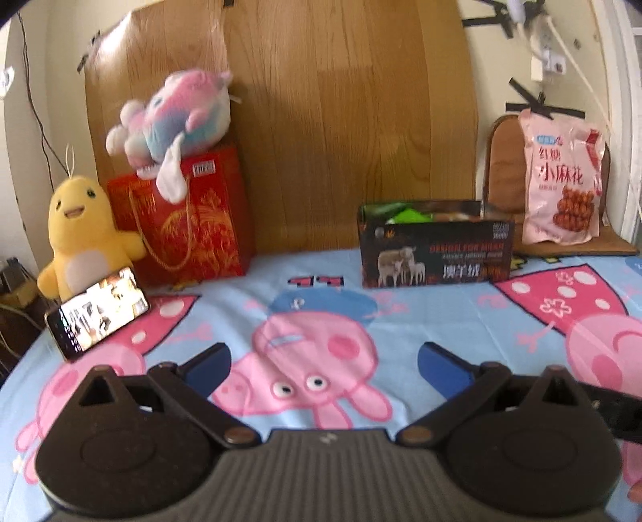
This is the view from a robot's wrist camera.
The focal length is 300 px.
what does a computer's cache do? It keeps frequently used data close at hand so it can be fetched faster.
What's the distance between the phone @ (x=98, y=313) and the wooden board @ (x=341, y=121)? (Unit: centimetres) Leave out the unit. 45.5
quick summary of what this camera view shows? A black gripper reaches over a blue cartoon-print cloth with plush toys, a phone, a red bag or box, a dark box and a pink snack packet set out along the back.
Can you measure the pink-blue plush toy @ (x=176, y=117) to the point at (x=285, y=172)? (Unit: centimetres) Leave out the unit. 20.8
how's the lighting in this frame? bright and fairly even
